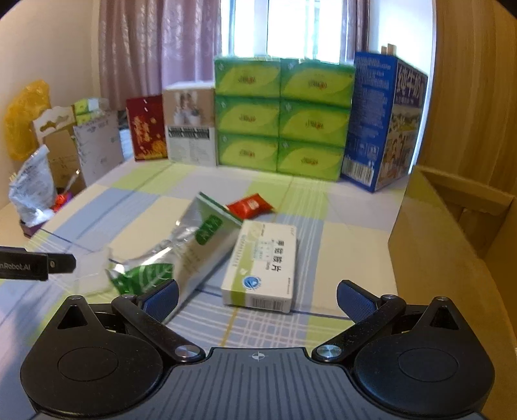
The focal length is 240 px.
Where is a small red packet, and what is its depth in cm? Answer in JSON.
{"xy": [252, 206], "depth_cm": 36.9}
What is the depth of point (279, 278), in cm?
24.7
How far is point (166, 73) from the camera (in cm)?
124.4
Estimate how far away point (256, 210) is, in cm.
37.1
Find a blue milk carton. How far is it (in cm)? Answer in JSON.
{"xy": [390, 88], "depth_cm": 33.1}
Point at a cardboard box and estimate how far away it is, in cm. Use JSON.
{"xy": [323, 124], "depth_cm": 42.0}
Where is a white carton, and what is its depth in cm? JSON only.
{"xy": [259, 279], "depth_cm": 24.6}
